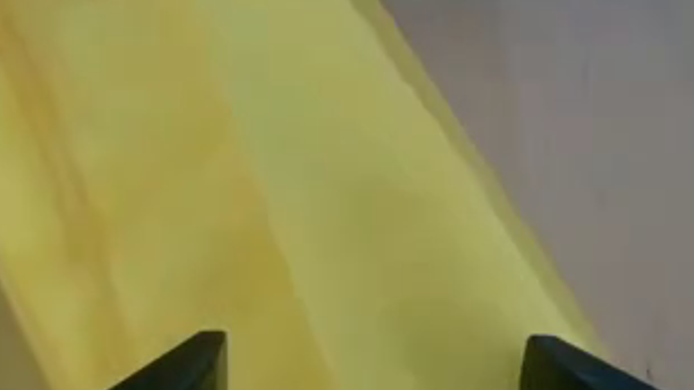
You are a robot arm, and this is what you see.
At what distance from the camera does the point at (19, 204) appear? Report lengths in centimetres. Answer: 17.8 centimeters.
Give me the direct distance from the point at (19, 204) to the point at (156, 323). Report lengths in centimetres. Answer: 4.7 centimeters.
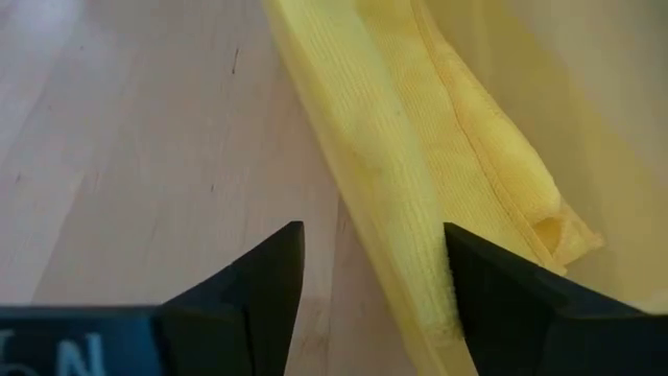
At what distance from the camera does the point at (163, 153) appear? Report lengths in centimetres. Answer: 18.9 centimeters.
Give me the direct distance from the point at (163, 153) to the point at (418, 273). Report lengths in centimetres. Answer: 15.8 centimeters.
